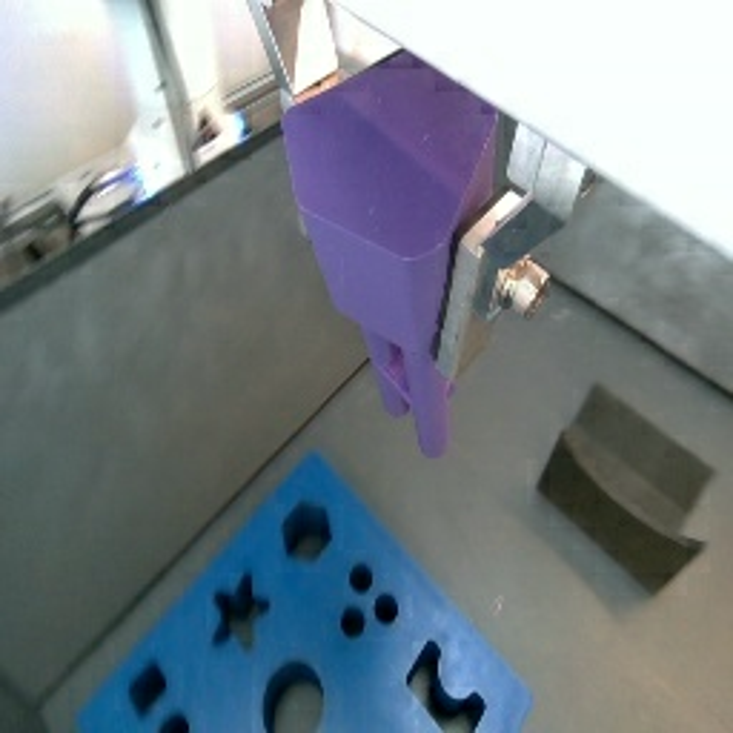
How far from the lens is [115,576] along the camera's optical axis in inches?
15.19

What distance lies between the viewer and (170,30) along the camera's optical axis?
496 millimetres

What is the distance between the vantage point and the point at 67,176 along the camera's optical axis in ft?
2.285

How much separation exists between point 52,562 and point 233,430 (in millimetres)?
166

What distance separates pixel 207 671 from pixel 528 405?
1.226 ft

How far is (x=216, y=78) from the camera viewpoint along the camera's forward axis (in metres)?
0.578

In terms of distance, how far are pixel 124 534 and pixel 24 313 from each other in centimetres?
15.9

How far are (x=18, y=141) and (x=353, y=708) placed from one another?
80.1cm

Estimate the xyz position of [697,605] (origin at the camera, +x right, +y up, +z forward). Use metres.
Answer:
(0.299, -0.156, 0.391)

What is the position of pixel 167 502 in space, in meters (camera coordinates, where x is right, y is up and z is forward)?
(-0.175, -0.092, 0.409)

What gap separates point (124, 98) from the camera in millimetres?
793

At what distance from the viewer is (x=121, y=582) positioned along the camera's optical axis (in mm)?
388

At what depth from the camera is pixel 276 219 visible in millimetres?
468

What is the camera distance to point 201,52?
1.780 feet

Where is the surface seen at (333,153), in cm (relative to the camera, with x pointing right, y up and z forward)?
(-0.7, 4.6, 12.6)

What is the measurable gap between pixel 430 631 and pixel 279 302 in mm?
277

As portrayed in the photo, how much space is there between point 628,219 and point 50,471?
0.650 meters

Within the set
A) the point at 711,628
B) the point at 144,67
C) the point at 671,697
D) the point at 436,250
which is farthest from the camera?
the point at 144,67

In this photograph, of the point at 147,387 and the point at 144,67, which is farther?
the point at 144,67

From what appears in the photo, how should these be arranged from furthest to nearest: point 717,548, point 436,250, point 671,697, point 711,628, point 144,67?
point 144,67 → point 717,548 → point 711,628 → point 671,697 → point 436,250

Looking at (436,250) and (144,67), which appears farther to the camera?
(144,67)

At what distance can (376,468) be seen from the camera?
0.463 meters

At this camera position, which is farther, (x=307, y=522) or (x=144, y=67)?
(x=144, y=67)
